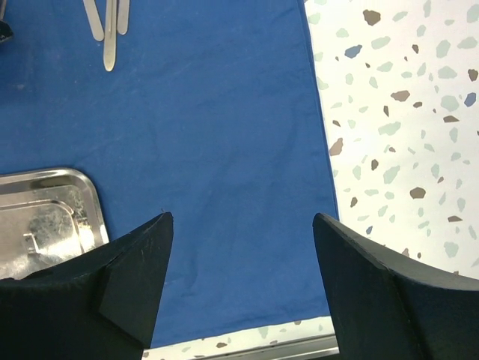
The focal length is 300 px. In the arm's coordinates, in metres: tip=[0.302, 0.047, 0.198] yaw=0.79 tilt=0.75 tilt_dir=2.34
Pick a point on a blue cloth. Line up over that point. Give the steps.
Blue cloth: at (202, 129)
Where the gripper would land: (241, 179)
Gap right in the picture ≈ -0.041 m
Gap up in the picture ≈ 0.055 m
Picture right, in the arm's axes = (cos(yaw), sin(yaw)) = (cos(0.79), sin(0.79)) = (0.704, 0.710)
Picture up, in the arm's axes = (-sin(yaw), cos(yaw)) = (-0.710, 0.704)
Move = gap right · picture right + gap up · picture up = -0.041 · (0.704, 0.710) + 0.055 · (-0.710, 0.704) = (-0.068, 0.010) m
New position = tip + move = (0.302, 0.047) + (-0.068, 0.010) = (0.234, 0.057) m
Length of the move = √((-0.068)² + 0.010²) = 0.069 m
Lined up to begin with (within 0.02 m)? 0.069 ≥ 0.02, so no
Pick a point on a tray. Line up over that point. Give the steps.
Tray: at (52, 223)
Where the gripper would land: (241, 179)
Gap right in the picture ≈ -0.212 m
Gap up in the picture ≈ -0.048 m
Picture right, in the arm's axes = (cos(yaw), sin(yaw)) = (cos(0.79), sin(0.79)) = (0.704, 0.710)
Picture up, in the arm's axes = (-sin(yaw), cos(yaw)) = (-0.710, 0.704)
Move = gap right · picture right + gap up · picture up = -0.212 · (0.704, 0.710) + (-0.048) · (-0.710, 0.704) = (-0.115, -0.184) m
New position = tip + move = (0.302, 0.047) + (-0.115, -0.184) = (0.187, -0.137) m
Length of the move = √((-0.115)² + (-0.184)²) = 0.217 m
Lined up to begin with (within 0.02 m)? 0.217 ≥ 0.02, so no
